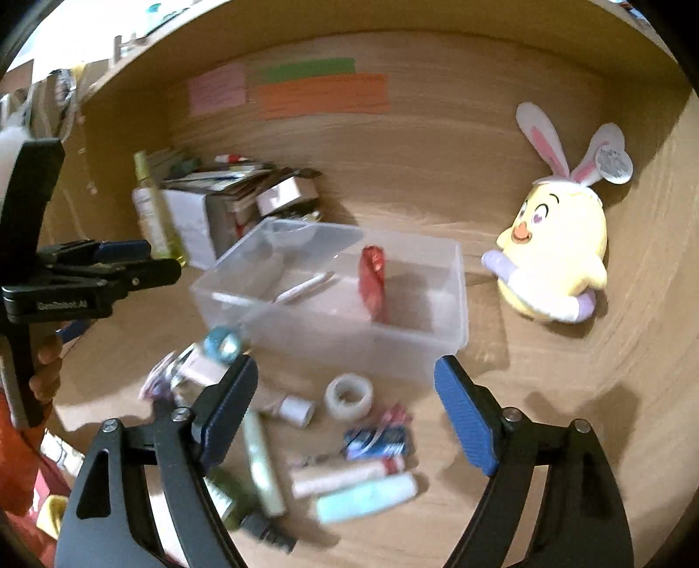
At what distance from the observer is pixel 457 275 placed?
0.26m

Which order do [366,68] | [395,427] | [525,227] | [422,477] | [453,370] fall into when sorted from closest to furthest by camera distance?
1. [453,370]
2. [422,477]
3. [395,427]
4. [525,227]
5. [366,68]

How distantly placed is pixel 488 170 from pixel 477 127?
65 mm

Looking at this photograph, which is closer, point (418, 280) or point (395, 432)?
point (395, 432)

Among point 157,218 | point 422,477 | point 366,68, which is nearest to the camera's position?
point 422,477

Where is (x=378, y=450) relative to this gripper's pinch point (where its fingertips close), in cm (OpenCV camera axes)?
(2.5, 9.1, 5.7)

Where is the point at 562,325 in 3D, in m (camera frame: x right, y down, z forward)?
(0.298, 0.048, 0.278)

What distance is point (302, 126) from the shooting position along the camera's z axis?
14.48 inches

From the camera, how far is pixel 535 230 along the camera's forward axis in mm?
238

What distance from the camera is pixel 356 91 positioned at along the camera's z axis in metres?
0.31

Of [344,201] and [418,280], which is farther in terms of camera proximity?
[344,201]

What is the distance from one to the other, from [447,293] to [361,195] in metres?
0.21

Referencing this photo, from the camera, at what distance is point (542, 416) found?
19.2 cm

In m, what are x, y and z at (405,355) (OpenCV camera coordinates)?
(0.050, 0.053, 0.213)

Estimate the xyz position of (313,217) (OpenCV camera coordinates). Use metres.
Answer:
(-0.047, -0.109, 0.397)

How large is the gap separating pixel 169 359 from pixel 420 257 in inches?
12.99

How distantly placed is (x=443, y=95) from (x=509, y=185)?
159 mm

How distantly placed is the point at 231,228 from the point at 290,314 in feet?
0.82

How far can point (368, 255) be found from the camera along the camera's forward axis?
30.9 cm

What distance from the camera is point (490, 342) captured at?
0.27m

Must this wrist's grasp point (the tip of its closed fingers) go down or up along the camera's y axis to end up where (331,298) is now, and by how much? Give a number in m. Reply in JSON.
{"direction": "up", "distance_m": 0.026}

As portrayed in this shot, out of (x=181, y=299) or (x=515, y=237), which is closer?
(x=515, y=237)

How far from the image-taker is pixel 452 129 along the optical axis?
30.4cm

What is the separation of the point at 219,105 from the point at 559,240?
0.56 meters

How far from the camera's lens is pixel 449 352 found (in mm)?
193

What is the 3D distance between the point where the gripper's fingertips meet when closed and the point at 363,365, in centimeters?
11.9

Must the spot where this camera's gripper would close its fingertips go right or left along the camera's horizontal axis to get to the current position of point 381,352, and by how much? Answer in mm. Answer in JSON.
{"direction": "right", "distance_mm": 29}
